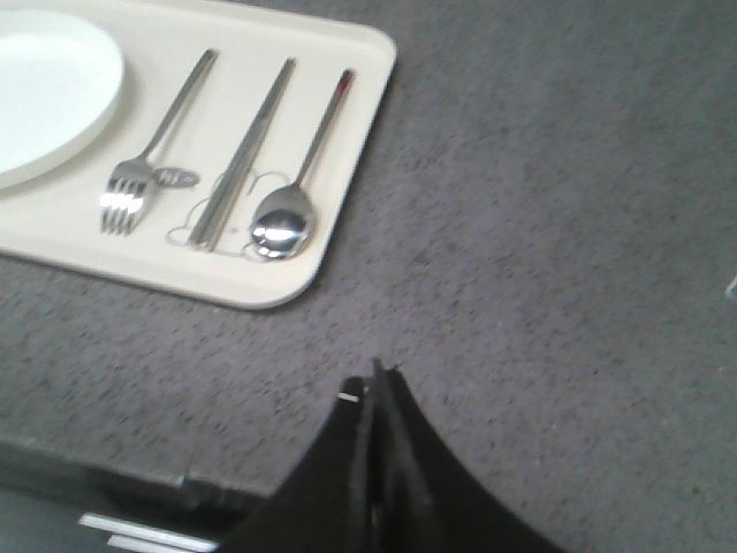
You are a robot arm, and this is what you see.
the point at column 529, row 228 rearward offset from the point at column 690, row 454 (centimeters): 8
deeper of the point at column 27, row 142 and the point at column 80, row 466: point at column 27, row 142
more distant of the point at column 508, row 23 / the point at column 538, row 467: point at column 508, row 23
